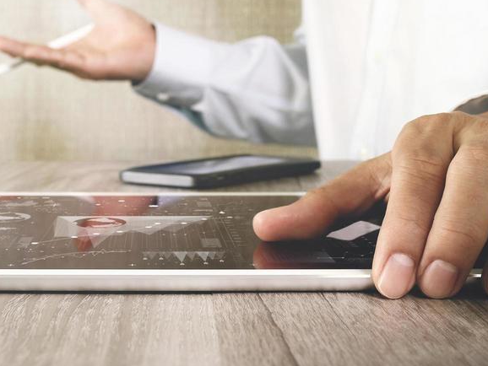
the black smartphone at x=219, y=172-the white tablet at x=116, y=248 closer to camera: The white tablet.
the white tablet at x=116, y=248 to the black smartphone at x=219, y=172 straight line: 15 centimeters.
